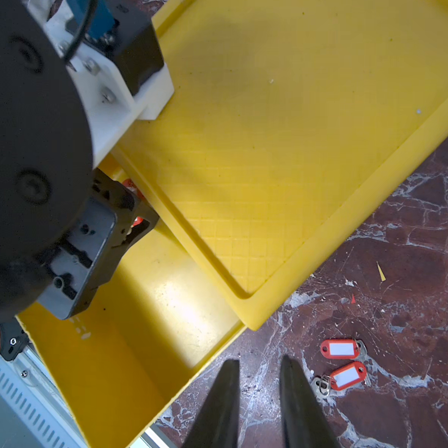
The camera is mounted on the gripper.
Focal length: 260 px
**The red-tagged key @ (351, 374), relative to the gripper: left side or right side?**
Right

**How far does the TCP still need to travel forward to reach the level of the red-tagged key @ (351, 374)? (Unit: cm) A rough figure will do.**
15 cm

